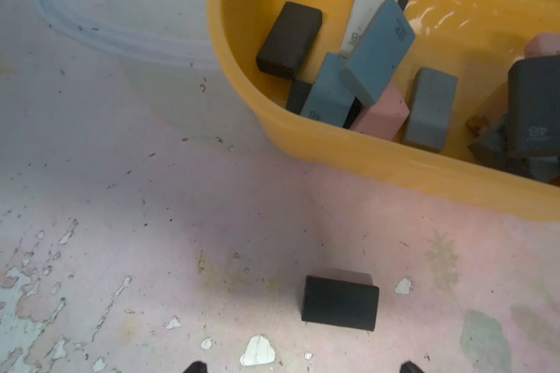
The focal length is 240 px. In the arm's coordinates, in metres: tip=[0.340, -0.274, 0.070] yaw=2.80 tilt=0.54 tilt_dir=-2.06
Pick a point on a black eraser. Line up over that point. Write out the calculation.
Black eraser: at (338, 309)
Where the gripper would land: (298, 317)
Gap right in the image ≈ 0.023 m
Gap up in the image ≈ 0.004 m
Image right, in the arm's axes = (cos(yaw), sin(yaw)) = (cos(2.80), sin(2.80)) = (-0.942, 0.335)
Image up, in the arm's axes = (-sin(yaw), cos(yaw)) = (-0.335, -0.942)
Move = gap right * image right + gap up * image up = 0.023 * (-0.942, 0.335) + 0.004 * (-0.335, -0.942) = (-0.023, 0.004) m
New position = tip + move = (0.340, -0.274) + (-0.023, 0.004) = (0.317, -0.270) m
Distance to move = sqrt((-0.023)^2 + 0.004^2) = 0.023 m
Lined up before moving (within 0.02 m)? 0.023 >= 0.02, so no
